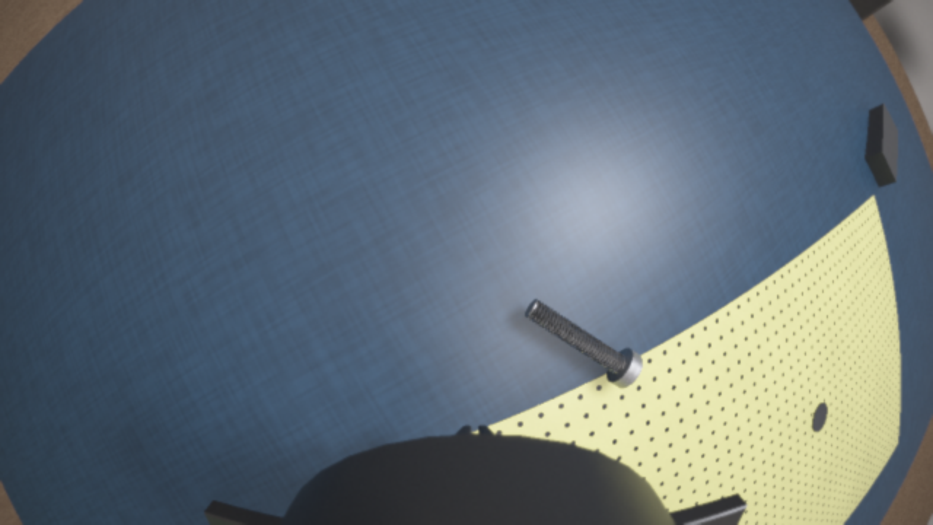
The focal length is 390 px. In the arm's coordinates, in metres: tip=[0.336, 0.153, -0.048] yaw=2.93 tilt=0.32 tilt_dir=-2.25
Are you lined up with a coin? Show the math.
Coin: at (820, 417)
Where the gripper would land: (457, 396)
Offset right in the picture ≈ 0.287 m
Offset up in the picture ≈ -0.061 m
Picture right, in the arm's axes = (cos(yaw), sin(yaw)) = (cos(2.93), sin(2.93)) = (-0.978, 0.210)
Picture up, in the arm's axes = (-sin(yaw), cos(yaw)) = (-0.210, -0.978)
Move = offset right × picture right + offset up × picture up = 0.287 × (-0.978, 0.210) + (-0.061) × (-0.210, -0.978) = (-0.268, 0.120) m
New position = tip + move = (0.336, 0.153) + (-0.268, 0.120) = (0.068, 0.273) m
Distance to move = √((-0.268)² + 0.120²) = 0.294 m
Lined up (within 0.02 m)? 0.294 ≥ 0.02, so no
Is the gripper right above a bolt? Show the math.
Bolt: at (592, 347)
Where the gripper would land: (457, 396)
Offset right in the picture ≈ 0.061 m
Offset up in the picture ≈ 0.022 m
Picture right, in the arm's axes = (cos(yaw), sin(yaw)) = (cos(2.93), sin(2.93)) = (-0.978, 0.210)
Picture up, in the arm's axes = (-sin(yaw), cos(yaw)) = (-0.210, -0.978)
Move = offset right × picture right + offset up × picture up = 0.061 × (-0.978, 0.210) + 0.022 × (-0.210, -0.978) = (-0.064, -0.009) m
New position = tip + move = (0.336, 0.153) + (-0.064, -0.009) = (0.272, 0.144) m
Distance to move = √((-0.064)² + (-0.009)²) = 0.065 m
Lined up (within 0.02 m)? 0.065 ≥ 0.02, so no
